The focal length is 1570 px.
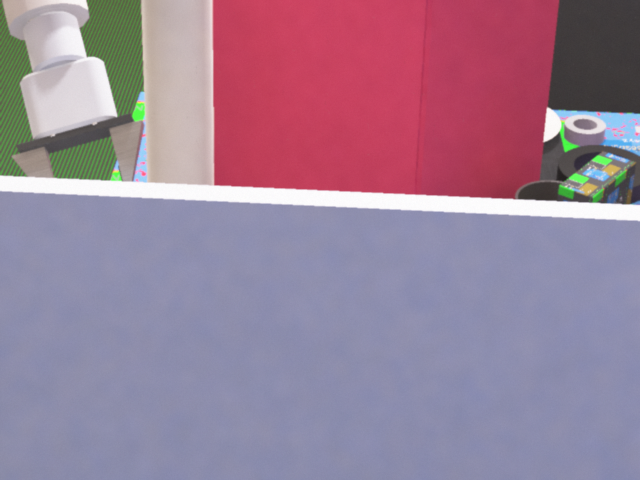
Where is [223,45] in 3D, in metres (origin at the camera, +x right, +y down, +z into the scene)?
(-0.107, -0.215, 1.735)

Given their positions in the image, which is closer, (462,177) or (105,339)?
(105,339)

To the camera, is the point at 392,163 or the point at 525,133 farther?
the point at 525,133

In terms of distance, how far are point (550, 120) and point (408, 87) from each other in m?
0.531

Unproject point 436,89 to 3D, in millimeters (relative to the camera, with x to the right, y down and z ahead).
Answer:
(119, -153, 1597)

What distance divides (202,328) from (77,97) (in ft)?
0.741

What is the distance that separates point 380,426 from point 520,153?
2.309 ft

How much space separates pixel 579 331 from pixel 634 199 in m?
0.843

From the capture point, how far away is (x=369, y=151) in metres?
1.662

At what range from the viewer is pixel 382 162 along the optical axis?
1657 mm

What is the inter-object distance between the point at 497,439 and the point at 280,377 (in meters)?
0.169

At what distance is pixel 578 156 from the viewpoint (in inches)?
77.70

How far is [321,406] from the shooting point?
1.159 meters

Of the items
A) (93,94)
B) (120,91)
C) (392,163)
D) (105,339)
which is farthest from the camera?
(120,91)

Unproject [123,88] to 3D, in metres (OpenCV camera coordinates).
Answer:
(-0.525, -0.405, 4.191)

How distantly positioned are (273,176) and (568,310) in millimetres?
716

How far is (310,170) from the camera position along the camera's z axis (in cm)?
173.0

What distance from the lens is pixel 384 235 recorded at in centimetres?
107.9

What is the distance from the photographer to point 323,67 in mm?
1654

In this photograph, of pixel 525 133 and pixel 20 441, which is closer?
pixel 20 441

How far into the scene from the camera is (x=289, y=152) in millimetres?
1739

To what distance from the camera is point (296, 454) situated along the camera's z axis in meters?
1.185

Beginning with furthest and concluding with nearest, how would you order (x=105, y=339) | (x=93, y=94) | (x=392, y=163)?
(x=392, y=163), (x=93, y=94), (x=105, y=339)
